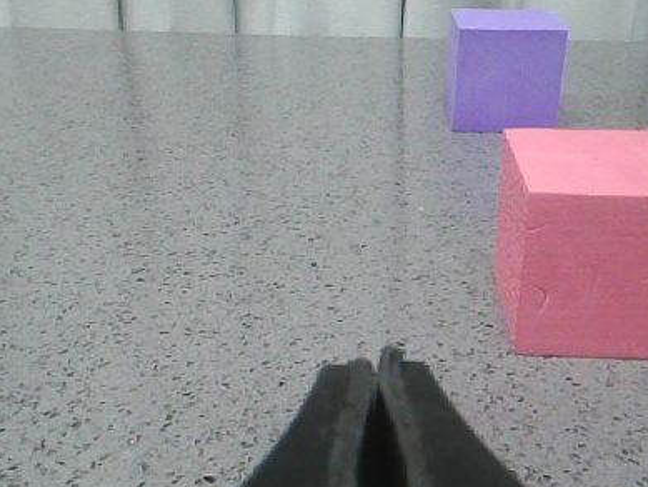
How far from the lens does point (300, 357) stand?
0.27m

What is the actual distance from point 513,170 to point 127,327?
143mm

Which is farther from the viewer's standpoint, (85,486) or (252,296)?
(252,296)

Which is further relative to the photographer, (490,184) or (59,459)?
(490,184)

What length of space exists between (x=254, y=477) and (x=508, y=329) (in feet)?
0.68

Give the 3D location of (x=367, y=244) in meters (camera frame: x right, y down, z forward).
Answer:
(0.018, 0.000, 0.342)

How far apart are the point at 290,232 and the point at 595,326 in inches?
5.56

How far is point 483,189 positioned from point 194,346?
0.582ft

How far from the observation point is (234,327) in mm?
289

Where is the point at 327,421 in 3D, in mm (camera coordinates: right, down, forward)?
(0, 22, 103)

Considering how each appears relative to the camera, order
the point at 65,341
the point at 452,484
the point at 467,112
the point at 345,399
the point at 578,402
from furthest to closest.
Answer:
the point at 467,112 > the point at 65,341 > the point at 578,402 > the point at 345,399 > the point at 452,484

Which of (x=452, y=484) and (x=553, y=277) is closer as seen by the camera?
(x=452, y=484)

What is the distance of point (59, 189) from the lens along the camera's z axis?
0.40 metres

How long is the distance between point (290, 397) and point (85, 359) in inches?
2.78

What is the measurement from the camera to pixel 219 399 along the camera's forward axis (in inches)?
9.98

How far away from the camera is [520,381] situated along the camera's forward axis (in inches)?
10.12

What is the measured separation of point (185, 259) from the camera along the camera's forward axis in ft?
1.09

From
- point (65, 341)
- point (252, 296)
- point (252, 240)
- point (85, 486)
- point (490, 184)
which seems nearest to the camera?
point (85, 486)

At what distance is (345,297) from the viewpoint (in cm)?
30.3

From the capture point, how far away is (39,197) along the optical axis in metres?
0.39

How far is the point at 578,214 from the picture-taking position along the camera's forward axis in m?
0.24

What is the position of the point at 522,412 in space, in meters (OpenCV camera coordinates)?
(0.059, 0.051, 0.244)

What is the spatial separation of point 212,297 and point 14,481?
101 millimetres
